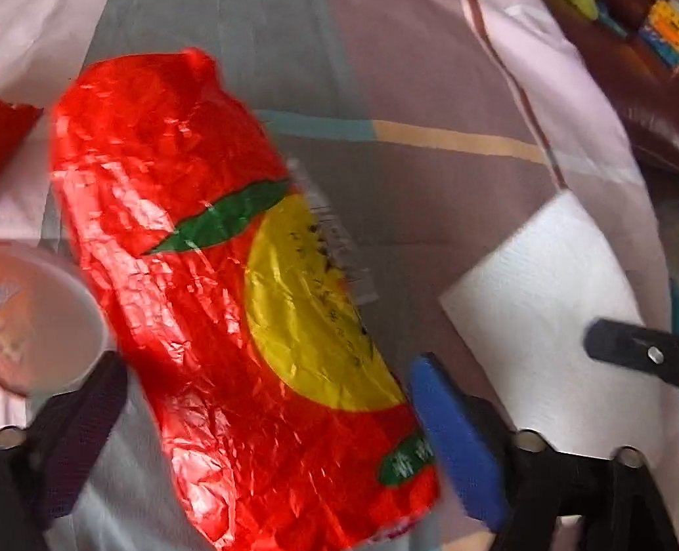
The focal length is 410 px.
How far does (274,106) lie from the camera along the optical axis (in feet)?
0.623

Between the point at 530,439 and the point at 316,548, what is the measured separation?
0.198 ft

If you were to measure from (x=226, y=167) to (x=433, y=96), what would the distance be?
0.570 feet

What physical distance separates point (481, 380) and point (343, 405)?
93mm

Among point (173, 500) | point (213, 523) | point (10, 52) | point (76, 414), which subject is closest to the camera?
point (76, 414)

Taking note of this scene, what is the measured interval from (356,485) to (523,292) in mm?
121

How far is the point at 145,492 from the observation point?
113 mm

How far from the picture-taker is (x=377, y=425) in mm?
106

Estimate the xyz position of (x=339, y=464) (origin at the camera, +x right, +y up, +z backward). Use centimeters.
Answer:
(0.2, -5.0, -9.9)

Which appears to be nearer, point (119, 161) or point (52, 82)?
point (119, 161)

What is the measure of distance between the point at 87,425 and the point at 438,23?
1.130 ft

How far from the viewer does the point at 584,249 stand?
166mm

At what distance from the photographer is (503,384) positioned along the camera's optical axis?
17.2 centimetres

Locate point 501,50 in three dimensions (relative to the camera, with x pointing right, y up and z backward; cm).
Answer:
(15.0, 18.9, -29.2)

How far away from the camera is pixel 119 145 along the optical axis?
0.344ft

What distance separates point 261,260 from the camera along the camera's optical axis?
10.7 centimetres

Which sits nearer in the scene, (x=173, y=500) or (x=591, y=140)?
(x=173, y=500)

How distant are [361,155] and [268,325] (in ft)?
0.396

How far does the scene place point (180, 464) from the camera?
96 mm

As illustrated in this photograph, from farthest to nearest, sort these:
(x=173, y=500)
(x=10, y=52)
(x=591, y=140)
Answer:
1. (x=591, y=140)
2. (x=10, y=52)
3. (x=173, y=500)

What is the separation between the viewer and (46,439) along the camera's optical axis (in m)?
0.061

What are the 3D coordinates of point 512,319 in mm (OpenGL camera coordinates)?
(81, -21, -176)

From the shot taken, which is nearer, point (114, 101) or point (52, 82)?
point (114, 101)
